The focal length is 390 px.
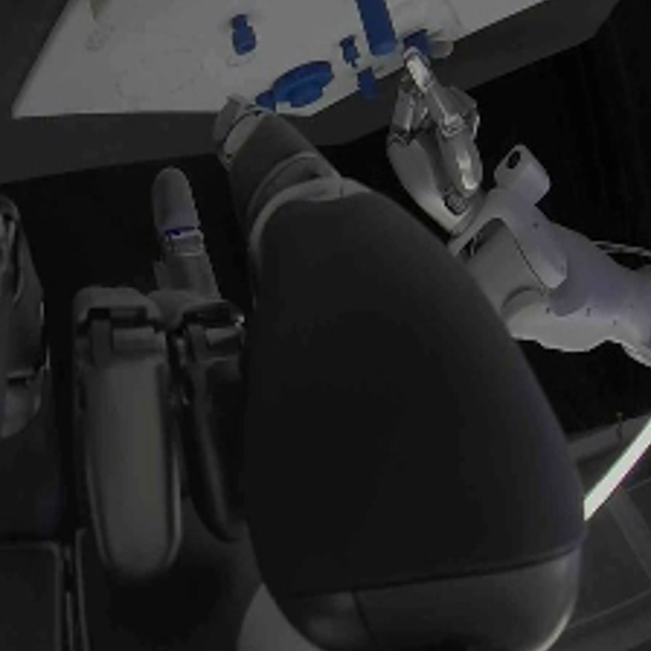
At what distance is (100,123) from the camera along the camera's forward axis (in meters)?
0.27

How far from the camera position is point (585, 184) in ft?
3.91

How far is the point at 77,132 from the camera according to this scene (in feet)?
0.87

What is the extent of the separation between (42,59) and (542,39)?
2.110 feet

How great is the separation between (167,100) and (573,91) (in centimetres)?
141.6

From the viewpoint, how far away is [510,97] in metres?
1.15

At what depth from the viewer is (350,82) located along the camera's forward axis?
42.3 centimetres

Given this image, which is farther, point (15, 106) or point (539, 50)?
point (539, 50)

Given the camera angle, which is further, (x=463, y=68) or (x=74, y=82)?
(x=463, y=68)

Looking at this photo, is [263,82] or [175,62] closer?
[175,62]

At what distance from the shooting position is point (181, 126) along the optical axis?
0.36 meters

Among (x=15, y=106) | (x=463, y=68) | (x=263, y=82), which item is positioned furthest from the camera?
(x=463, y=68)

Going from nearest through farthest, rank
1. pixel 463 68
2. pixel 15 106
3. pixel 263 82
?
1. pixel 15 106
2. pixel 263 82
3. pixel 463 68

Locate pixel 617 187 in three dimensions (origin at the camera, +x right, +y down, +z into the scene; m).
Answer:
(1.054, -0.346, 1.151)

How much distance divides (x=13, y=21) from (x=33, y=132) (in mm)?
127

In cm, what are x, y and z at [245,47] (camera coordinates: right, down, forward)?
(-4.1, -11.9, 18.3)

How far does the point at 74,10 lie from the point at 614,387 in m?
1.64

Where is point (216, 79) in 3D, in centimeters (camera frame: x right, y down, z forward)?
(-8.6, -15.8, 27.9)

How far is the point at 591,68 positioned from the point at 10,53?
1.56 m

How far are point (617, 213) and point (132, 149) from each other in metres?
1.51

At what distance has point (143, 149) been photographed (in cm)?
37.5

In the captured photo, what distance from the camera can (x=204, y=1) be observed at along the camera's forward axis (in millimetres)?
152

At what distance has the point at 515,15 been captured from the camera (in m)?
0.37
